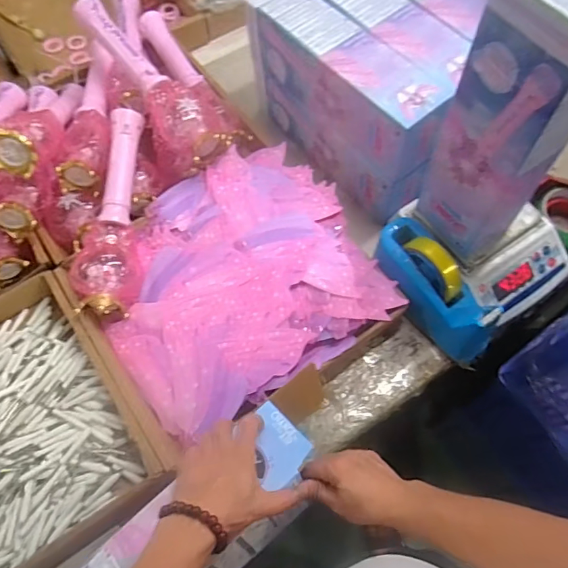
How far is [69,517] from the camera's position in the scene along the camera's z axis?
0.575 metres

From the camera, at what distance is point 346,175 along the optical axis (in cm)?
78.9

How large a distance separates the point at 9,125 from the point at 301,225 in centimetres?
41.5

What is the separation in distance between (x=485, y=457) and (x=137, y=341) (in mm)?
893

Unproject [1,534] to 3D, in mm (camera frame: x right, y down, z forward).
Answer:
(-331, 295, 564)

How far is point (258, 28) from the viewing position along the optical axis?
742 millimetres

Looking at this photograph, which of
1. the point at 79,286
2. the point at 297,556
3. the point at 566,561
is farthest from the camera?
the point at 297,556

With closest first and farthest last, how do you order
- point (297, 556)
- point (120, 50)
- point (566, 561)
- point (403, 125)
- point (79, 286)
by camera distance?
point (566, 561) < point (403, 125) < point (79, 286) < point (120, 50) < point (297, 556)

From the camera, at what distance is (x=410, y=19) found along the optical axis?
690 millimetres

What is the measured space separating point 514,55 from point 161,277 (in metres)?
0.499

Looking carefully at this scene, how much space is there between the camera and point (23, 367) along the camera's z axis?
2.184ft

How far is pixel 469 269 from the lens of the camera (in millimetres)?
669

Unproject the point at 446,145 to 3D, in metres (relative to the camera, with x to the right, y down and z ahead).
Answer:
(0.196, -0.167, 0.575)

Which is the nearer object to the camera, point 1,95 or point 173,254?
point 173,254

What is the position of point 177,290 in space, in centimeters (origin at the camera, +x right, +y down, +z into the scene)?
(-14.7, 1.0, 66.7)

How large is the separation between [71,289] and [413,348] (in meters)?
0.491

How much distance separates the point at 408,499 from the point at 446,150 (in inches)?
15.70

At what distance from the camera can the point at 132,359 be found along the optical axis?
0.646 m

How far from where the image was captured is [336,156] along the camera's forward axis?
779 mm

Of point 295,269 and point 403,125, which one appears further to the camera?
point 295,269

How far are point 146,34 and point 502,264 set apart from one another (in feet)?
2.424

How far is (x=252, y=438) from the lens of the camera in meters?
0.497

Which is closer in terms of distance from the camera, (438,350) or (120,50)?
(438,350)
